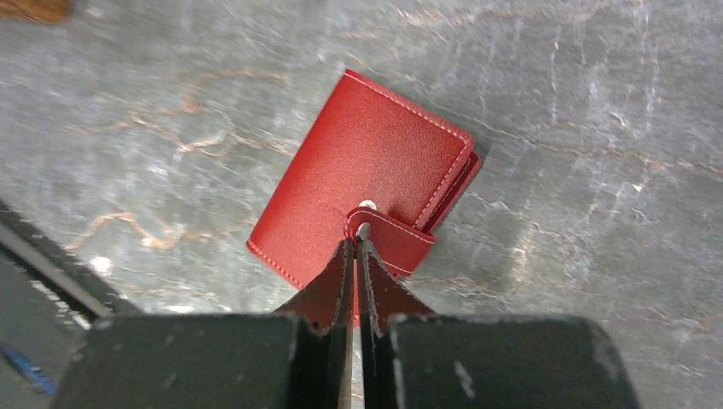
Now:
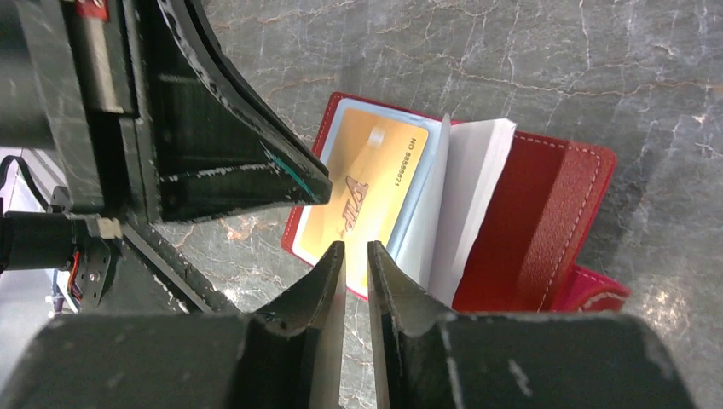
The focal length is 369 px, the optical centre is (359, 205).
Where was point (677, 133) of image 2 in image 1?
[619, 197]
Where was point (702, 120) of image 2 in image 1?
[639, 189]
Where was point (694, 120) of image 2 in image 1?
[633, 188]
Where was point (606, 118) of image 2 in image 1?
[564, 174]
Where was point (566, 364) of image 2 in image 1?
on the gripper
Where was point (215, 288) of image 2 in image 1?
[124, 297]
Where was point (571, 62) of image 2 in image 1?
[538, 113]
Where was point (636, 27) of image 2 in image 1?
[598, 93]
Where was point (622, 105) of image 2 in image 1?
[579, 164]
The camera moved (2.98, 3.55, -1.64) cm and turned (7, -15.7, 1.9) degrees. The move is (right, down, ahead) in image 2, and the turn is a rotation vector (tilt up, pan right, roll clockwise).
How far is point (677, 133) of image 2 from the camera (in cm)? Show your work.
In image 1: (619, 197)
Lens distortion: small
With the camera's turn undone = (619, 197) rotated by (-7, 15.7, -1.9) degrees = (814, 234)
Shift in x = 814 - 677 = 137 px
Pixels from centre = 814 - 359 = 455 px
Depth = (focal length × move right - pixels from centre × move ahead) / shift = (369 × 2.98 - 455 × (-1.64)) / 137 = (1099.62 - (-746.2)) / 137 = 1845.82 / 137 = 13.5 cm
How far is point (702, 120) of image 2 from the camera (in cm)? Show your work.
In image 1: (639, 189)
Lens distortion: small
With the camera's turn undone = (639, 189) rotated by (-7, 15.7, -1.9) degrees = (847, 222)
Shift in x = 847 - 702 = 145 px
Pixels from centre = 847 - 359 = 488 px
Depth = (focal length × move right - pixels from centre × move ahead) / shift = (369 × 2.98 - 488 × (-1.64)) / 145 = (1099.62 - (-800.32)) / 145 = 1899.94 / 145 = 13.1 cm
